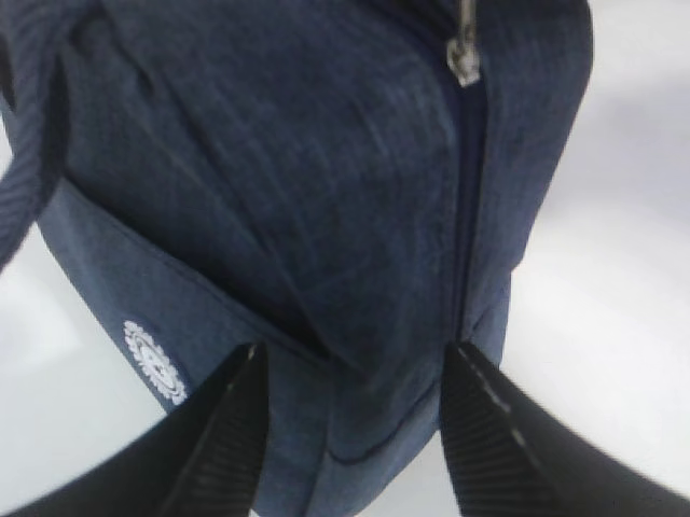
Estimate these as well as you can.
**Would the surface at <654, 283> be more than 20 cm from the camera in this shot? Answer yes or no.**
yes

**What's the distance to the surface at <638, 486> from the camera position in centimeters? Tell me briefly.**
It's roughly 6.7 cm from the lens.

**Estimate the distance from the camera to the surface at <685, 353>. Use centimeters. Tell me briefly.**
Around 26.4 cm.

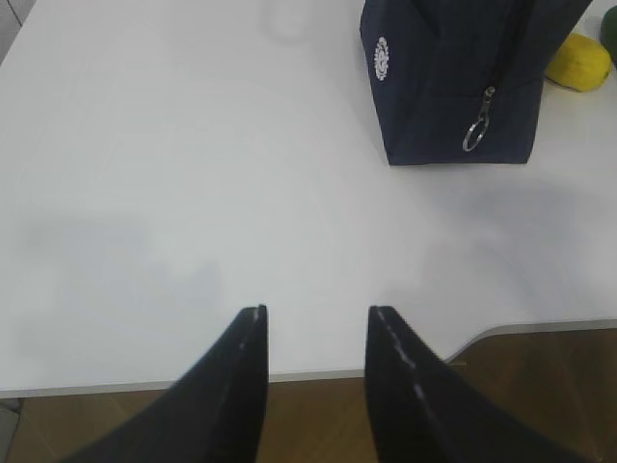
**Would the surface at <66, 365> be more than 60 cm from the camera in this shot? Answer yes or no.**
no

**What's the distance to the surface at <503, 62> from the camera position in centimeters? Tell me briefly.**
It's roughly 30.8 cm from the lens.

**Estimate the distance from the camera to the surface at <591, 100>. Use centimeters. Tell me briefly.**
Around 43.4 cm.

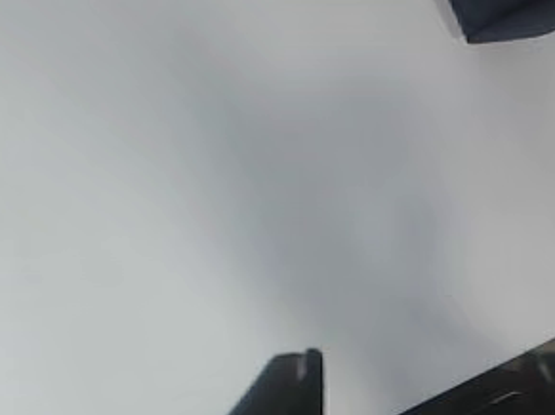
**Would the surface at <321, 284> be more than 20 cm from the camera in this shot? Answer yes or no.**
yes

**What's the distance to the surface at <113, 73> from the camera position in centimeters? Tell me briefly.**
It's roughly 41.0 cm from the lens.

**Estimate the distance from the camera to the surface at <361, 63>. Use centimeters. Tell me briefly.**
Around 42.4 cm.

